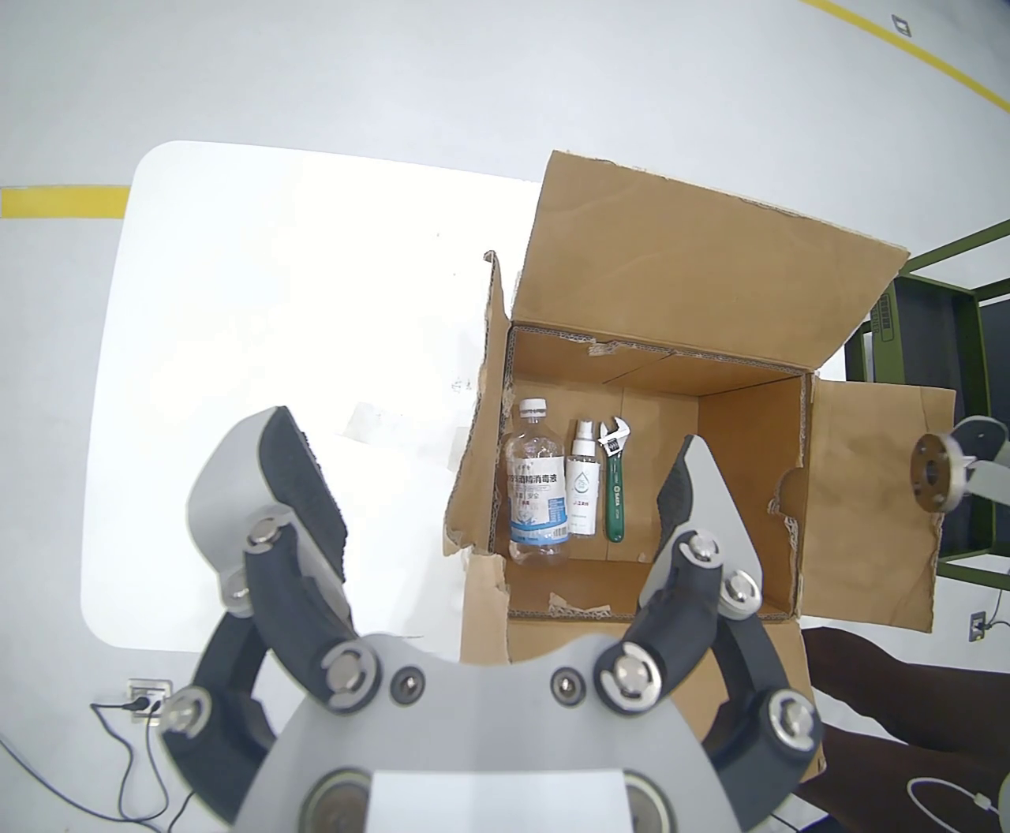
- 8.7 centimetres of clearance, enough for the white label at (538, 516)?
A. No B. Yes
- B.
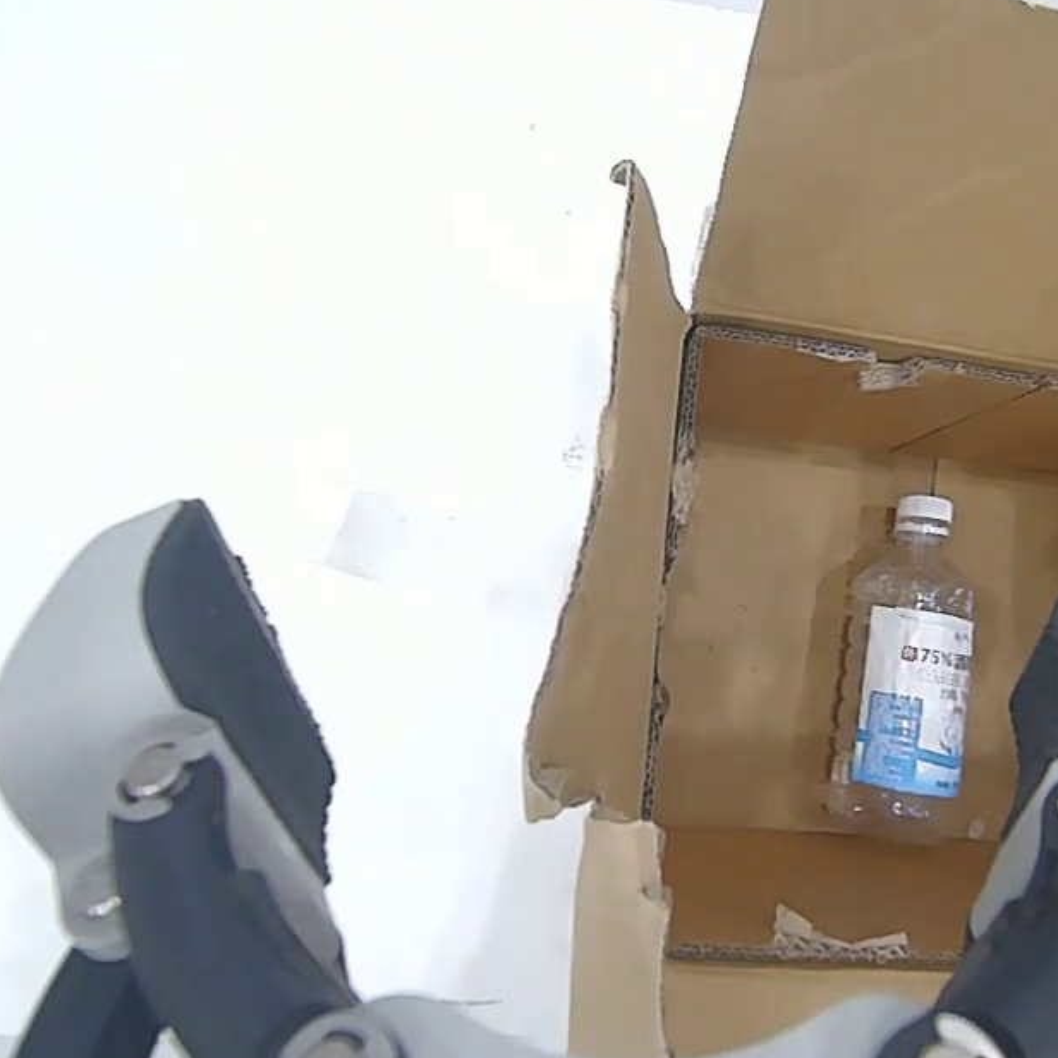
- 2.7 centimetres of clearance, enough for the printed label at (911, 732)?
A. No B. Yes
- A.
